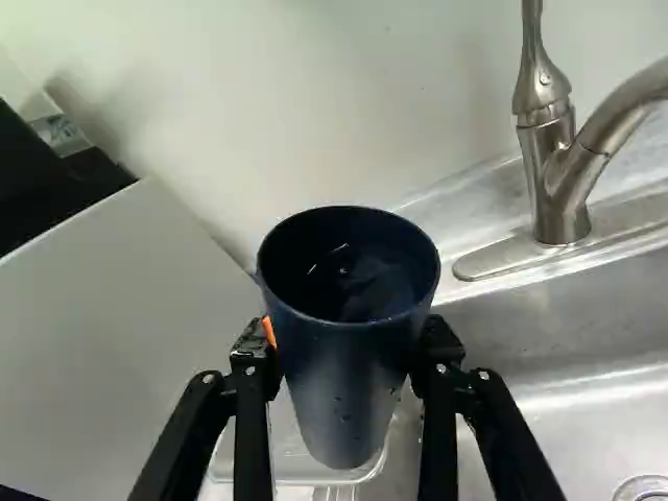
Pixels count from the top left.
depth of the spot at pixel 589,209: 32.0 cm
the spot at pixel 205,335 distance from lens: 37.3 cm
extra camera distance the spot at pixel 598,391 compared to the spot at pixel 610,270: 5.7 cm
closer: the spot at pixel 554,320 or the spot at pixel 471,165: the spot at pixel 554,320
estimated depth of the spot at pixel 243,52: 32.5 cm
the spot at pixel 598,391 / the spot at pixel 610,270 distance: 18.4 cm
